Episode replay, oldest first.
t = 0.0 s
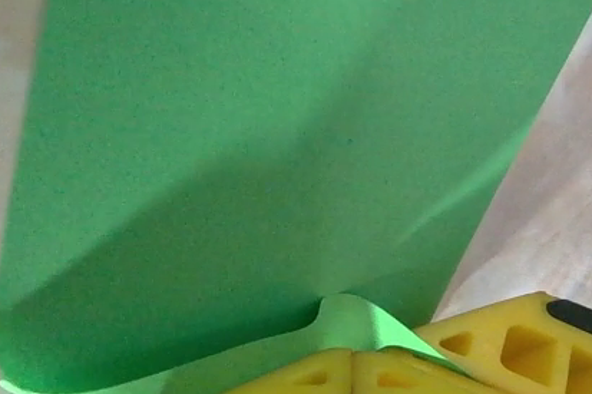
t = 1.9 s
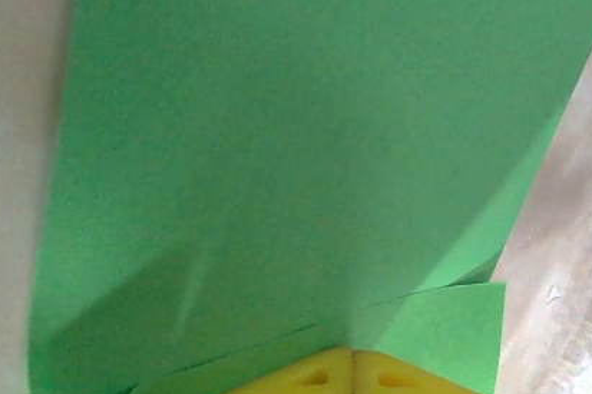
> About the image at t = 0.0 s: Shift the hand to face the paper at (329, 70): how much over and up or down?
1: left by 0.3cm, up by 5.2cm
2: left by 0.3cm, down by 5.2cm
1
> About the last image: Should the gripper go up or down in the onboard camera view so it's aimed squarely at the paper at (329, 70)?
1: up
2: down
1
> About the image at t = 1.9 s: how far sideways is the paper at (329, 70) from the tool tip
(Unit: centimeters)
Left by 0.3cm
